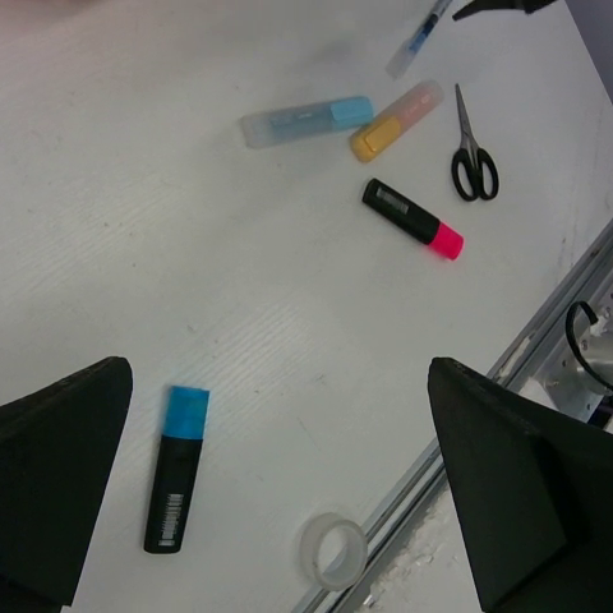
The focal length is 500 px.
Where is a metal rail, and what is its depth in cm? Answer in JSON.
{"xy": [566, 304], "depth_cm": 53.7}
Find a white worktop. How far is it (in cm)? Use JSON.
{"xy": [77, 192], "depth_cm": 31.3}
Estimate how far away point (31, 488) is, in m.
0.095
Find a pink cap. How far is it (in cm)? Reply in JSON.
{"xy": [446, 242], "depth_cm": 44.0}
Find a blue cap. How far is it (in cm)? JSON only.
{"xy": [187, 414], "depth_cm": 32.2}
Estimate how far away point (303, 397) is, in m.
0.379
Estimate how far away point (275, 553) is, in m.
0.360
